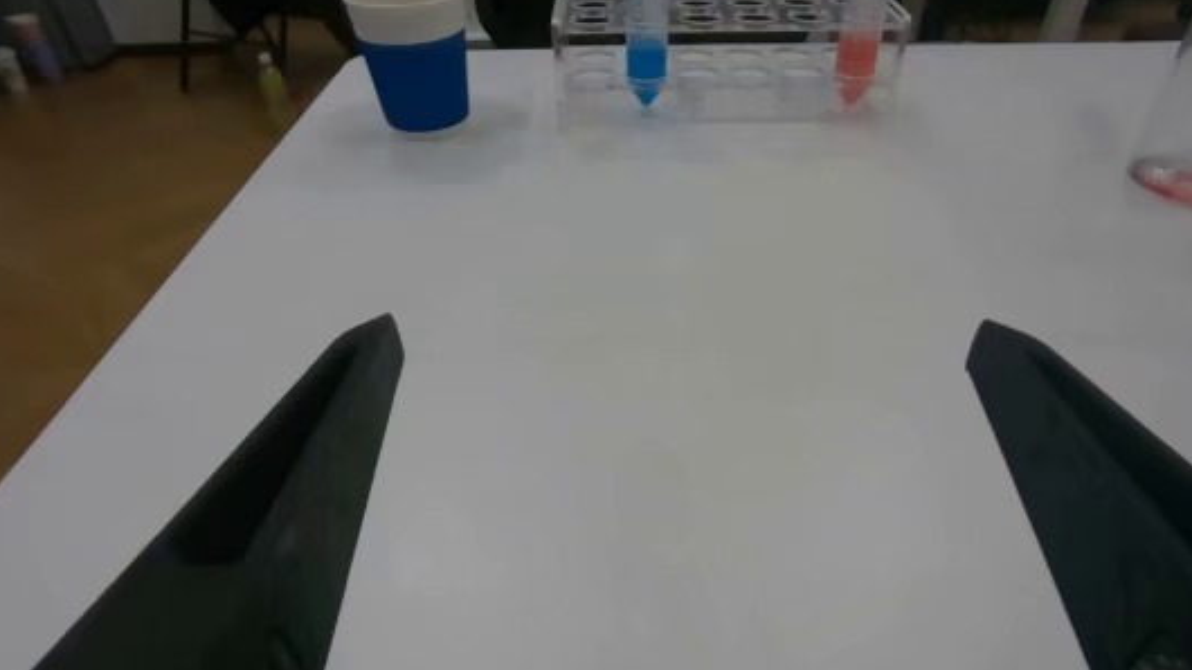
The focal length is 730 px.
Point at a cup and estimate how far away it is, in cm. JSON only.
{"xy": [408, 32], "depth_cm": 44.6}
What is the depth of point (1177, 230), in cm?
40.9
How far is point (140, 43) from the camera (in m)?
2.716
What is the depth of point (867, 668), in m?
0.226
